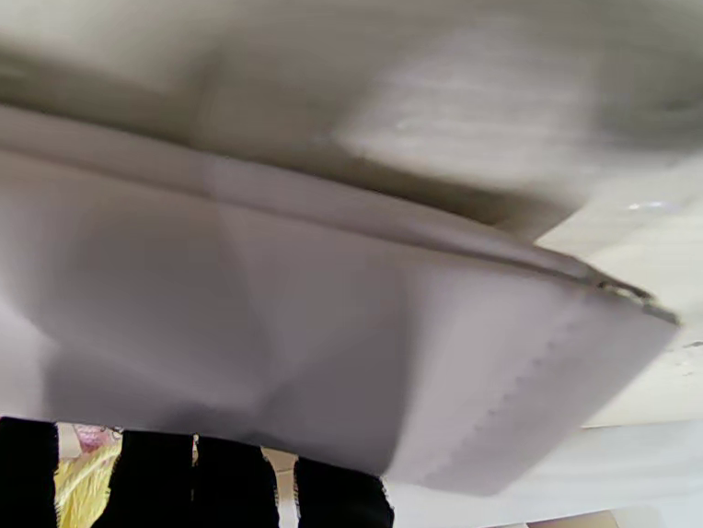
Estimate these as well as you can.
I want the one farther from the camera, the point at 68,513 or the point at 624,436.
a) the point at 624,436
b) the point at 68,513
-> a
How far away from the viewer does the point at 645,484 sit?
a) 0.58 m
b) 1.04 m
c) 0.18 m
d) 0.32 m
-> a
In this picture, how far from the camera is the point at 665,496?
a) 0.59 m
b) 1.28 m
-> a
How far off is the point at 624,436 from the point at 645,484?
a) 0.05 m
b) 0.03 m
-> a
